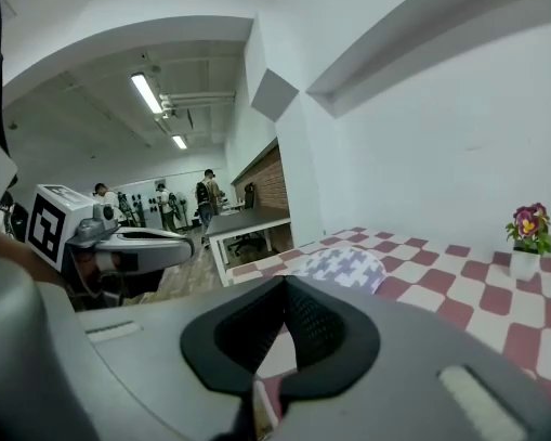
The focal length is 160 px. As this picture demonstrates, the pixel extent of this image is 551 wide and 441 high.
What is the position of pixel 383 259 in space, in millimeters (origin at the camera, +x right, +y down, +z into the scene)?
(313, 122, 422)

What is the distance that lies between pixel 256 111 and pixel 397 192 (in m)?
1.68

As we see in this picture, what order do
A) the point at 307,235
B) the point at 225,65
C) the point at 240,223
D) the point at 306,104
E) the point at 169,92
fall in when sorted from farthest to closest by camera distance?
the point at 169,92
the point at 225,65
the point at 240,223
the point at 307,235
the point at 306,104

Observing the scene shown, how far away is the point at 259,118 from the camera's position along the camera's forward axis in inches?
59.68

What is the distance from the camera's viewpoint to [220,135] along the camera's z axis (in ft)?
15.15

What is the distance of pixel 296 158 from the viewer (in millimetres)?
884

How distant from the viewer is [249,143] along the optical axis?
6.843 ft

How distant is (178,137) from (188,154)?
816mm

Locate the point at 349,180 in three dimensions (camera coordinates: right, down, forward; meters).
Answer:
(0.383, -0.202, 0.779)

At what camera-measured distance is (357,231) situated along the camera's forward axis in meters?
0.69

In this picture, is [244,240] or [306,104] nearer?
[306,104]

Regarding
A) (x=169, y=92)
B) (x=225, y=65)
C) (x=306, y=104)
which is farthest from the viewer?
(x=169, y=92)

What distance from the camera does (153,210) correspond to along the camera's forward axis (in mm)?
4637

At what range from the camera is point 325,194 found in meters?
0.77

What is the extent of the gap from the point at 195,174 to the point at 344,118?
5.22 m

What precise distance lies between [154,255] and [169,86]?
3.68 m

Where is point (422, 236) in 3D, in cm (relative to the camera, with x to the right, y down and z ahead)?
(53.5, 7.8, 47.4)

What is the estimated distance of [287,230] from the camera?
6.261ft

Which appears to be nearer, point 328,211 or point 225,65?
point 328,211

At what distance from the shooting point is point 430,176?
15.84 inches

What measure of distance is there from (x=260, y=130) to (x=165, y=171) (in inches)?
180.98

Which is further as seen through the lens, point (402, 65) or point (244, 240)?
point (244, 240)

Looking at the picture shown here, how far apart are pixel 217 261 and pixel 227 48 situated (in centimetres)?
279.3
